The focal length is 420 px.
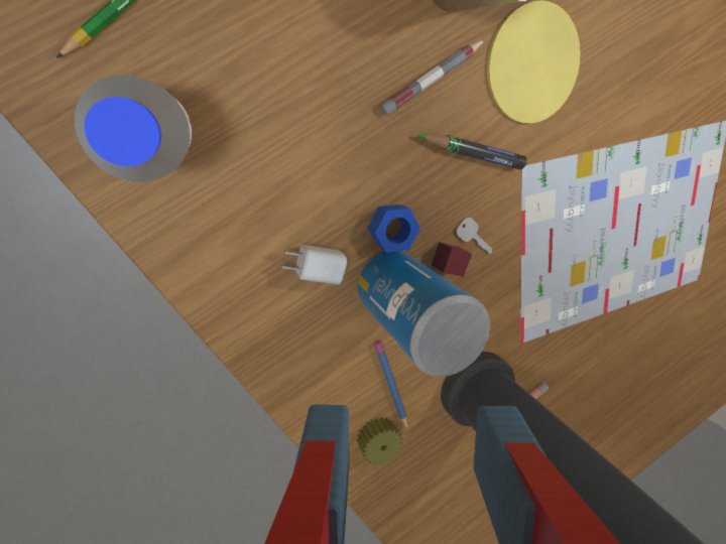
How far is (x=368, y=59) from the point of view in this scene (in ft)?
1.107

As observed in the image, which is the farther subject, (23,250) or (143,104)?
(23,250)

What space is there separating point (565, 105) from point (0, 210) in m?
1.154

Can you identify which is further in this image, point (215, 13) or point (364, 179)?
point (364, 179)

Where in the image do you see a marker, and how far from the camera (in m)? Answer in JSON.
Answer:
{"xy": [477, 150], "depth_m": 0.382}

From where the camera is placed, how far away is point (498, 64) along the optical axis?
0.373m

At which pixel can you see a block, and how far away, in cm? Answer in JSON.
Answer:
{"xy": [451, 259], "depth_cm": 39.8}

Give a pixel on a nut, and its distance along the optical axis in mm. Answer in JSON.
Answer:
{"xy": [403, 233], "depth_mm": 388}

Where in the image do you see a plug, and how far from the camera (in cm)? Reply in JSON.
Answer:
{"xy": [319, 264], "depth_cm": 35.0}

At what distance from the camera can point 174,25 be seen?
28.7 centimetres

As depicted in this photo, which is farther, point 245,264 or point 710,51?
point 710,51

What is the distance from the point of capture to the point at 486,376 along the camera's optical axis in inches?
17.94

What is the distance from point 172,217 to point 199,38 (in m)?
0.129

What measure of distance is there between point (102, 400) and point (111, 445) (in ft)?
0.514

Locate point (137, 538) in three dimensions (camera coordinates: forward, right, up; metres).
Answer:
(1.354, -0.726, -0.859)

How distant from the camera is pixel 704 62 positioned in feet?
1.506

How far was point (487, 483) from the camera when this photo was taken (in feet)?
0.284

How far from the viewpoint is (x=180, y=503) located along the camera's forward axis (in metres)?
1.367

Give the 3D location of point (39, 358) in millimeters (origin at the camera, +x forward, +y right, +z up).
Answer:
(1081, -831, -222)

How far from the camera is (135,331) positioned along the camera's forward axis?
3.747 feet

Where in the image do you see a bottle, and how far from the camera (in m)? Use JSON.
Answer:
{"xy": [132, 128], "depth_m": 0.192}

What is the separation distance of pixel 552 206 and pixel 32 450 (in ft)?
4.673

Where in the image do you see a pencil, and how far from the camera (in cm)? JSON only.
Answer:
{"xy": [95, 25], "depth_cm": 26.6}
